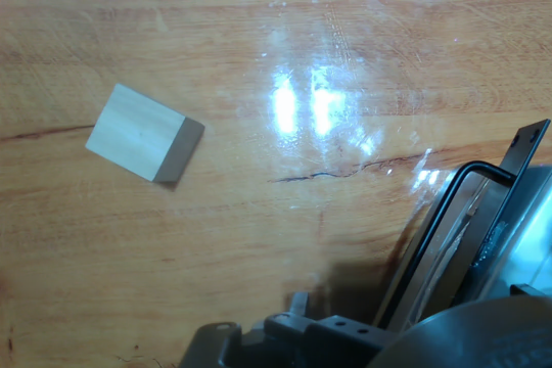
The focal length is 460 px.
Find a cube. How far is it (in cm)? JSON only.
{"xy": [143, 136], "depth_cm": 36.7}
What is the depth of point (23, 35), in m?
0.424
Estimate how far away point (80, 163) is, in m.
0.426
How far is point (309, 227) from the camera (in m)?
0.428
